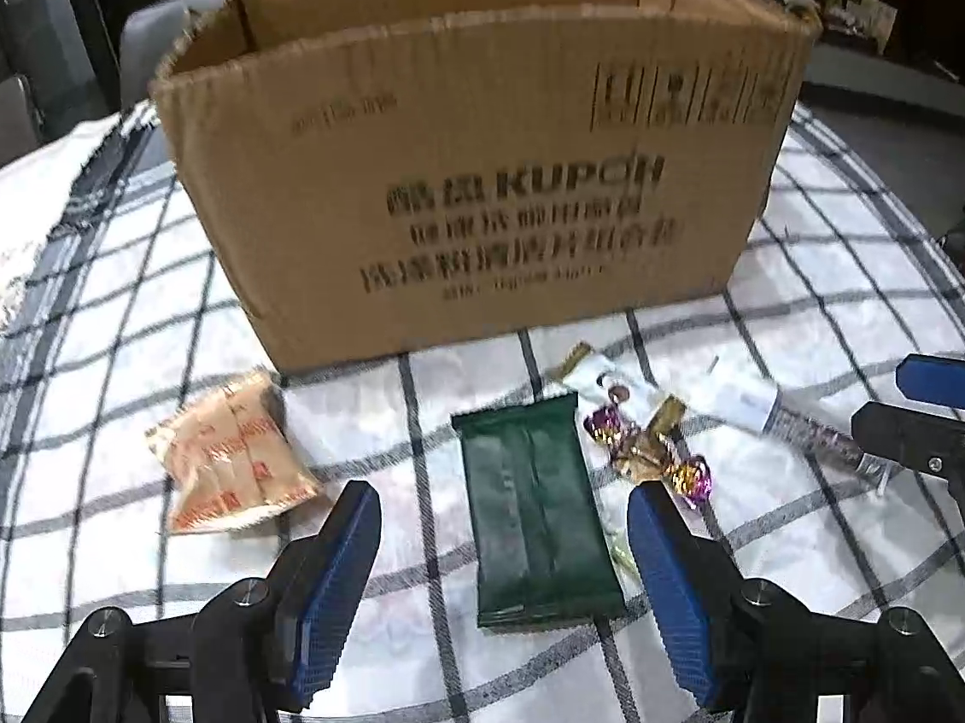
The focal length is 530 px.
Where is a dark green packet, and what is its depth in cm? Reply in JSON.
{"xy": [545, 565], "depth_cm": 18.0}
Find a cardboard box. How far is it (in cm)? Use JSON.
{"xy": [459, 145], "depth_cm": 16.0}
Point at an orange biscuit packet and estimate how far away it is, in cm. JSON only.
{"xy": [236, 472], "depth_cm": 17.5}
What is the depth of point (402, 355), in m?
0.246
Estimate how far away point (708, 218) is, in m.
0.214
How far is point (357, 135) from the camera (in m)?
0.147
